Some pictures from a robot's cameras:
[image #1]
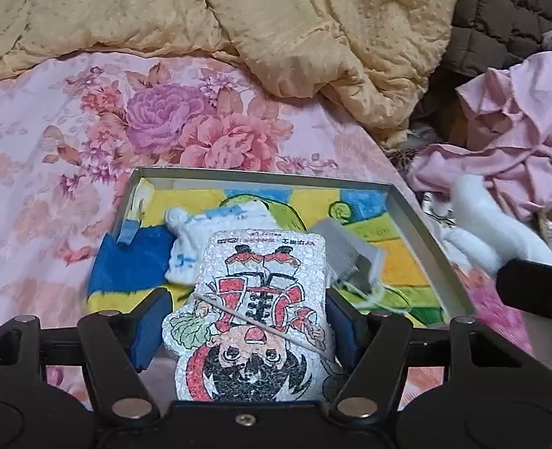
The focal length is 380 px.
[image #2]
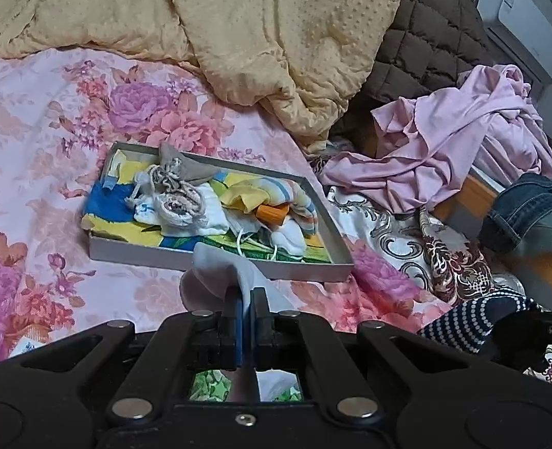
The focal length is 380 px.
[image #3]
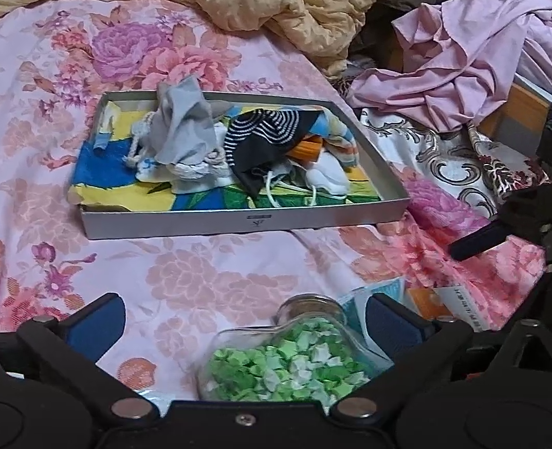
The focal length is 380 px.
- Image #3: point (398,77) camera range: 62 cm
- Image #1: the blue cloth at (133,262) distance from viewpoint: 36 cm
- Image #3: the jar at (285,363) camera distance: 24 cm
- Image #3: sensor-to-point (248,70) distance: 63 cm
